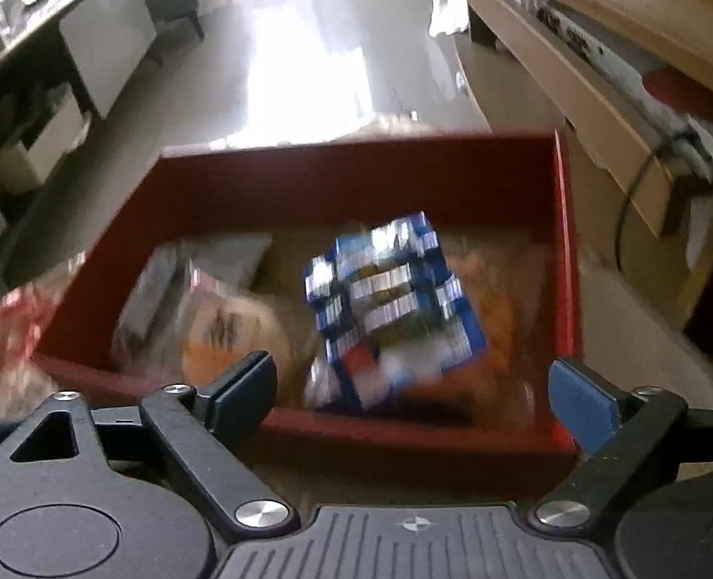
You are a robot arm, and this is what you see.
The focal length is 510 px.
The estimated depth of the spot at <141, 42> from the camera is 1296 mm.
The distance between the lens and the blue snack pack at <393, 307> is 224 mm.
The camera is separated from the spot at <461, 459> by 176 mm.
The real-world distance between the blue snack pack at <393, 307> and the red box at <564, 262> is approximately 78 mm.
Looking at the spot at <338, 156> and the red box at <564, 262>, the one further back is the spot at <338, 156>.
